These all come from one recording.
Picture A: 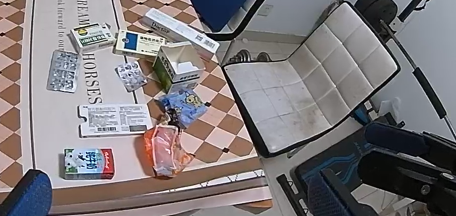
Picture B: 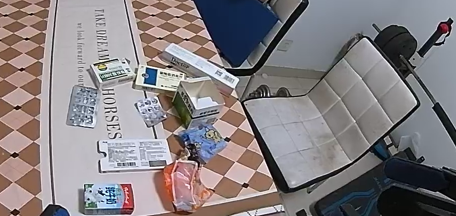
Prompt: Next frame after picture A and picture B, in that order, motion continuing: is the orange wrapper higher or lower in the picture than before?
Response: lower

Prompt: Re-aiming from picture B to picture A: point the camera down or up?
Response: down

